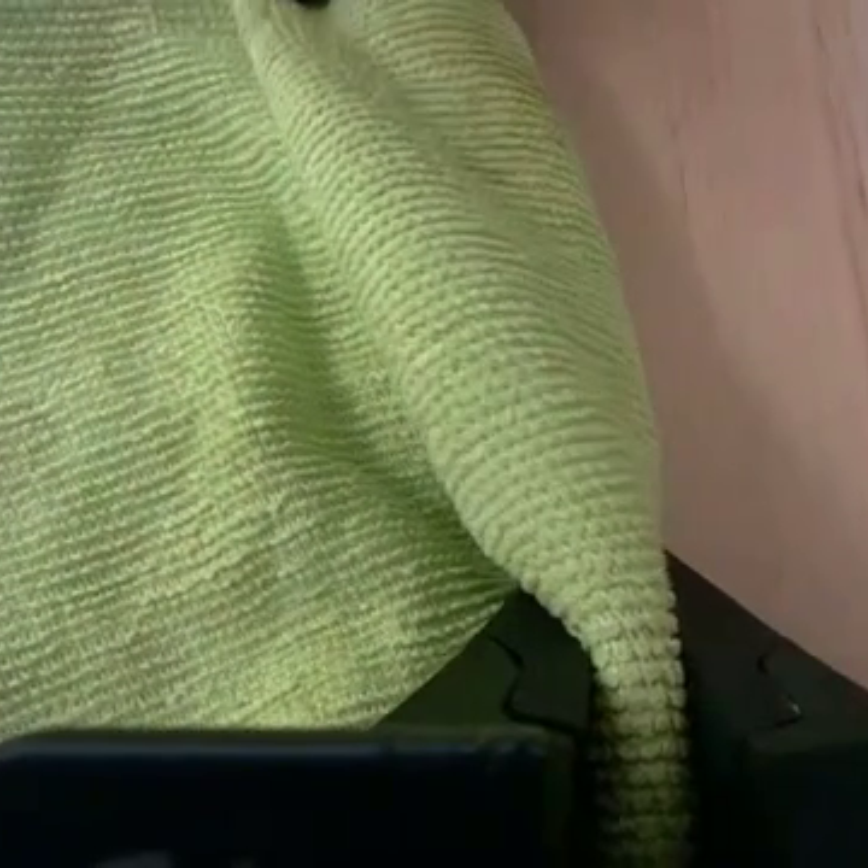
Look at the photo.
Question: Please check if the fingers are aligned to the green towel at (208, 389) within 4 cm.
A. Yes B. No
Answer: B

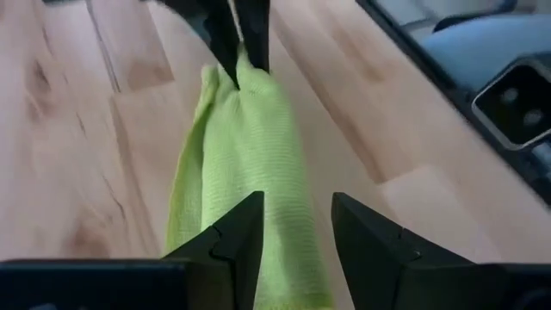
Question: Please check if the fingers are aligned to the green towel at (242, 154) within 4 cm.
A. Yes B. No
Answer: A

